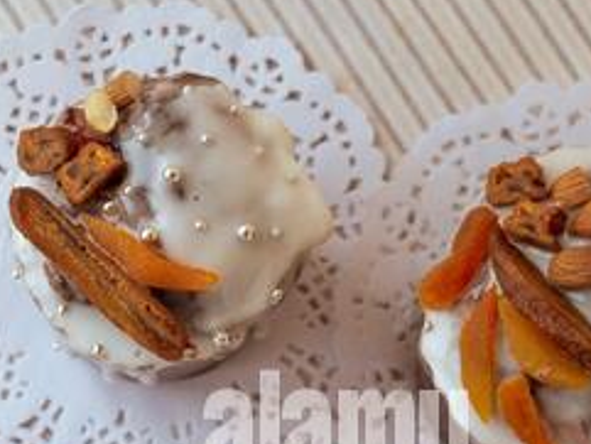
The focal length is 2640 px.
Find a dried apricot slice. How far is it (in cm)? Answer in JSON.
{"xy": [148, 258], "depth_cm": 72.9}
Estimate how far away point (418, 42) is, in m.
0.809
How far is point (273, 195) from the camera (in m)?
0.741
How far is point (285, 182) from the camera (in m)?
0.744
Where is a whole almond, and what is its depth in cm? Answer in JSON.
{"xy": [589, 268], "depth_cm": 72.5}
